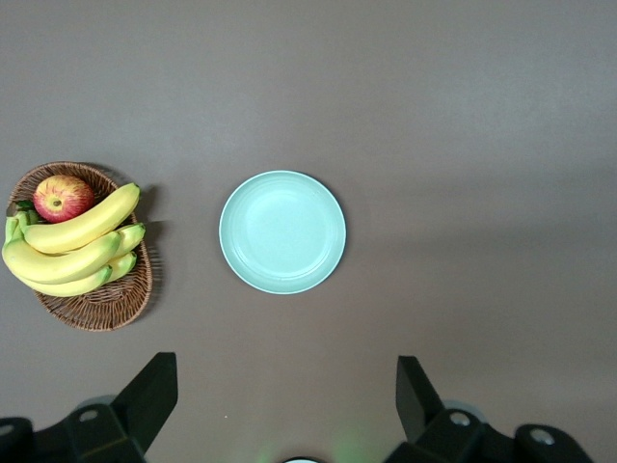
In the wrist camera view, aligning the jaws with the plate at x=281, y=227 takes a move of 4 cm to the left and 4 cm up.
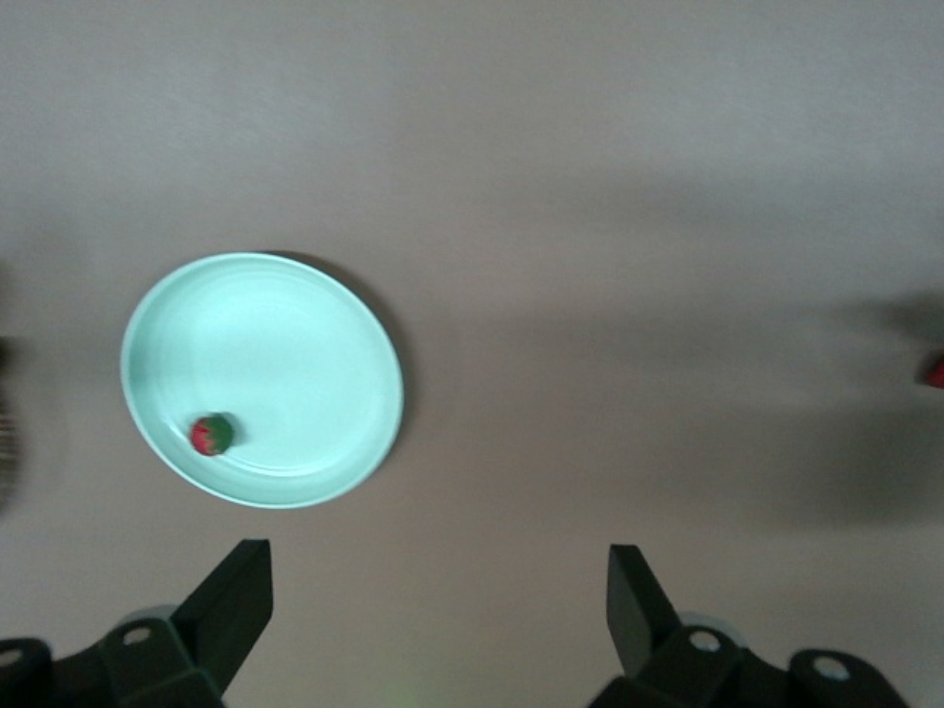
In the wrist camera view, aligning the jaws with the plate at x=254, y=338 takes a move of 15 cm to the left and 6 cm up.
